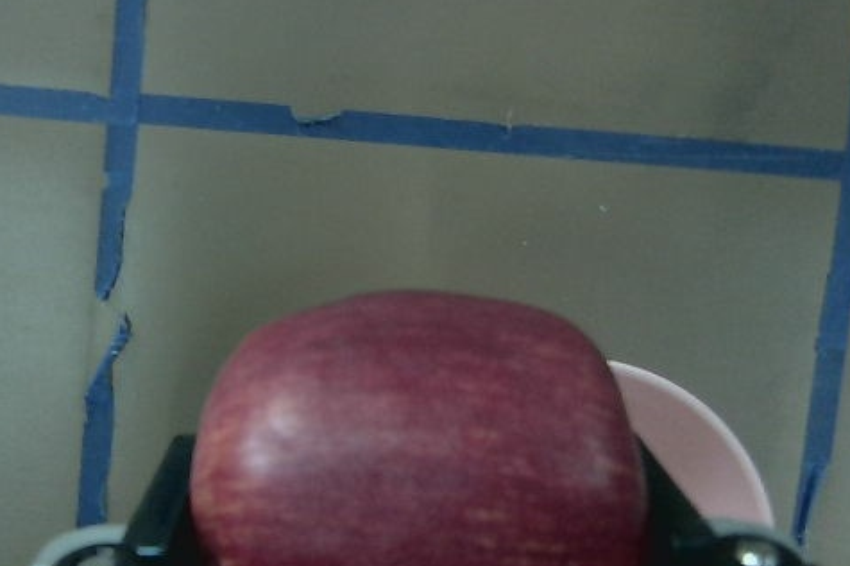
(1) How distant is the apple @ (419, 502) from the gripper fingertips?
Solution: That's about 0.046 meters.
